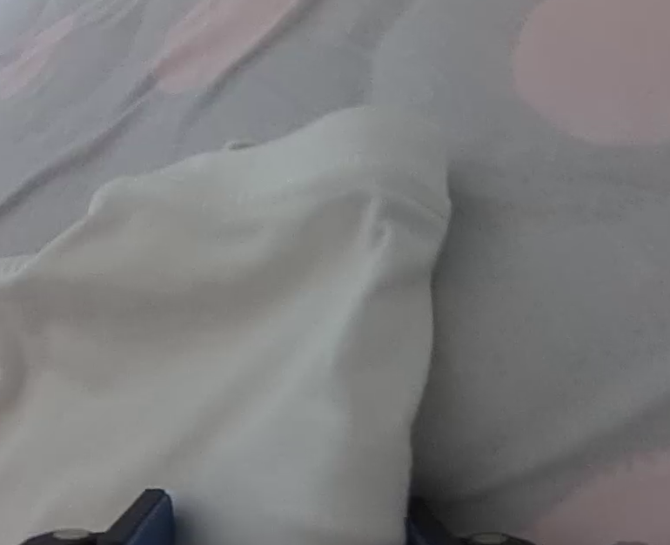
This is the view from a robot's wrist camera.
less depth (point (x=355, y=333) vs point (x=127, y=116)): Point (x=355, y=333)
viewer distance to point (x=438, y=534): 101 mm
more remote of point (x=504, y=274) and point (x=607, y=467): Point (x=504, y=274)
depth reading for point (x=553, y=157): 163 mm
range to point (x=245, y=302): 146 mm
